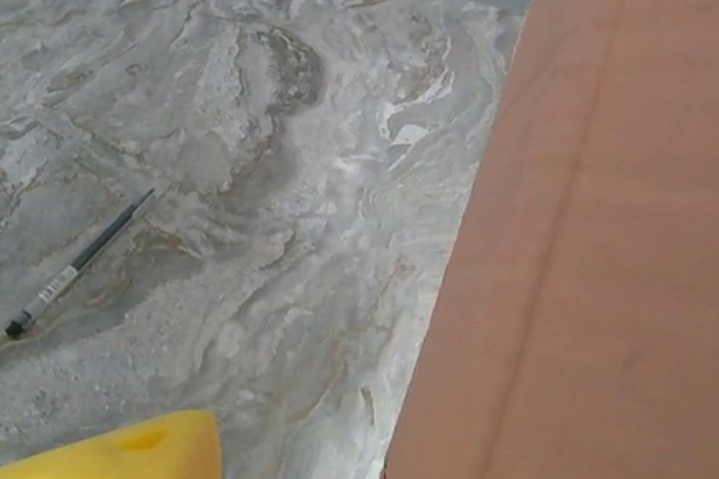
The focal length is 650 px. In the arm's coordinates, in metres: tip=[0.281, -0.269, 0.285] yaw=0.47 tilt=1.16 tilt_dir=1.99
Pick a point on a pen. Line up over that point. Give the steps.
Pen: pixel (79, 268)
Going straight down, the gripper lands: below the picture
Gap right in the picture ≈ -0.143 m
Gap up in the picture ≈ 0.197 m
Picture right, in the arm's axes = (cos(yaw), sin(yaw)) = (cos(0.47), sin(0.47)) = (0.892, 0.453)
Picture up, in the arm's axes = (-sin(yaw), cos(yaw)) = (-0.453, 0.892)
Move = gap right × picture right + gap up × picture up = -0.143 × (0.892, 0.453) + 0.197 × (-0.453, 0.892) = (-0.217, 0.111) m
Target = tip + move = (0.281, -0.269) + (-0.217, 0.111) = (0.064, -0.158) m
Distance to move = √((-0.217)² + 0.111²) = 0.244 m
Lined up before the move (within 0.02 m)? 0.244 ≥ 0.02, so no
